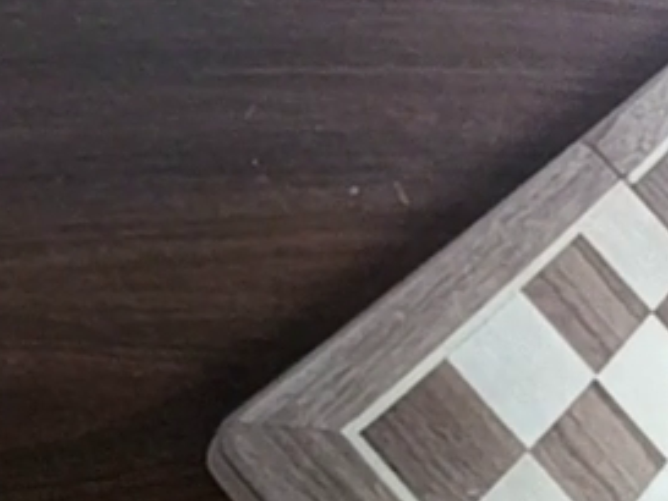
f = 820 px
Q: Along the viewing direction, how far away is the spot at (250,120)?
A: Roughly 244 mm
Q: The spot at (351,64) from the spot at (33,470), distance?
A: Roughly 160 mm
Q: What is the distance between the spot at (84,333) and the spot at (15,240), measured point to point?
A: Roughly 32 mm
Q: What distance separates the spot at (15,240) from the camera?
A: Roughly 208 mm
